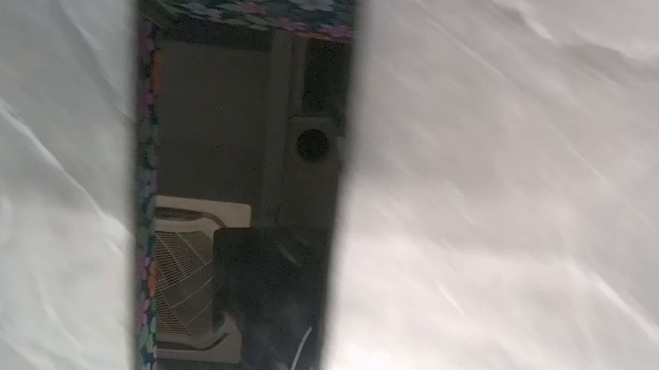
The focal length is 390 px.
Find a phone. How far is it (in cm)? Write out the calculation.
Location: (241, 153)
Endpoints: (133, 163), (343, 179)
Apparent size = √((343 − 133)² + (179 − 163)²) = 211 px
True size ≈ 7.8 cm
Depth = focal length × true size ÷ apparent size = 390 × 7.8 ÷ 211 = 14.4 cm
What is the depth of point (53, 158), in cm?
14.1
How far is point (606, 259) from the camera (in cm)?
16.3
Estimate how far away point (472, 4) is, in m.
0.142
